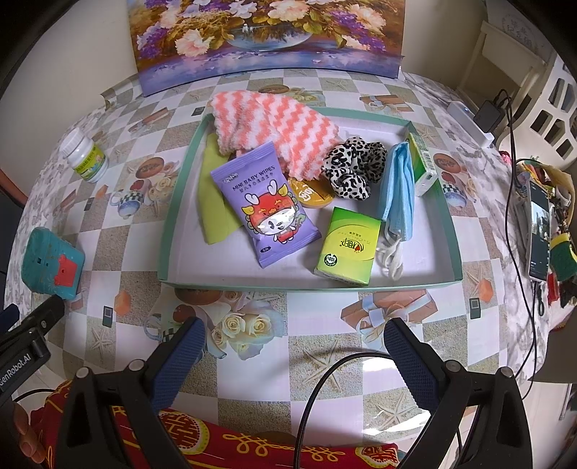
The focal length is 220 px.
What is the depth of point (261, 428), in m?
0.157
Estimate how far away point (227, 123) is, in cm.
19.5
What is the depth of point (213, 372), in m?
0.177
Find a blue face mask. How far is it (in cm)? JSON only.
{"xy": [398, 187], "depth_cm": 17.8}
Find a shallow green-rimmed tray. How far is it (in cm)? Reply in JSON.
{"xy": [181, 180], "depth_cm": 21.8}
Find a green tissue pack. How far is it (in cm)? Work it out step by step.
Pixel: (349, 246)
Endpoints: (324, 239), (374, 253)
Apparent size = √((374 − 324)² + (253 − 239)²) = 52 px
Real size ≈ 4.6 cm
Distance from the camera = focal length × real size ÷ apparent size = 220 × 4.6 ÷ 52 = 19.5 cm
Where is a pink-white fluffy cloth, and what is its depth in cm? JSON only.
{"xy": [278, 134], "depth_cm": 18.5}
